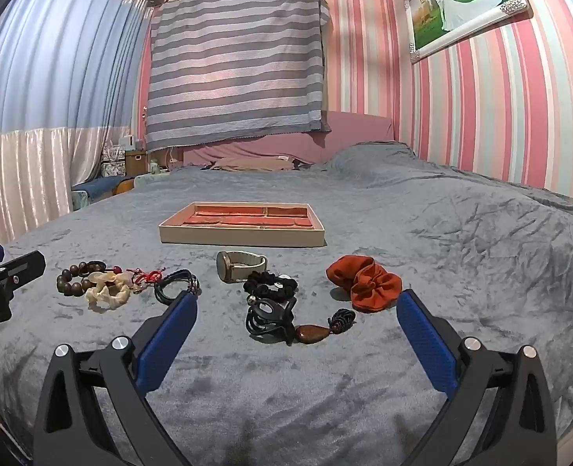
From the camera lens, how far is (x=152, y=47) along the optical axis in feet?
5.587

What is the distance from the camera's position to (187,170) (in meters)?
1.759

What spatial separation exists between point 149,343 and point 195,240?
40.5cm

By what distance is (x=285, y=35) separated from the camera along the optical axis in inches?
66.19

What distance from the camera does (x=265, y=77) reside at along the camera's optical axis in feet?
6.049

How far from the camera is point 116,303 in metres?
0.247

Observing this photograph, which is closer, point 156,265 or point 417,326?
point 417,326

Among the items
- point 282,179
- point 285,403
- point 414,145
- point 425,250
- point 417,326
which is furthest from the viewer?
point 414,145

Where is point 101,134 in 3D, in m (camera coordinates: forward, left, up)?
(1.678, 1.792, 0.919)

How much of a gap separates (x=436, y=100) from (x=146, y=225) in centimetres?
186.7

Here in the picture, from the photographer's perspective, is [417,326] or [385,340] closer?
[417,326]

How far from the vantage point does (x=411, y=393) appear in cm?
15.5

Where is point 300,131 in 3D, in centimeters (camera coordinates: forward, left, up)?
(202.9, -11.8, 89.9)

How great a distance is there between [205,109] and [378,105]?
1679mm

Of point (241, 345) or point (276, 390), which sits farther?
point (241, 345)

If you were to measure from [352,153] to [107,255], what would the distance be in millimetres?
1750

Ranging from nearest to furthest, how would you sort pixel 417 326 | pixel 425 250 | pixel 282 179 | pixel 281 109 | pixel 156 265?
pixel 417 326, pixel 156 265, pixel 425 250, pixel 282 179, pixel 281 109

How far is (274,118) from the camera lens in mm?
1984

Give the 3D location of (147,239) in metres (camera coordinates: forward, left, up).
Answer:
(0.467, 0.305, -0.017)

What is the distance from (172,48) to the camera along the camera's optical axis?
1.691m

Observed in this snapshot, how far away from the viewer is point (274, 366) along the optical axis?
200 mm

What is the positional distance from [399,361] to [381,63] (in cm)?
265.3

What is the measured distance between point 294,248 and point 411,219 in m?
0.315
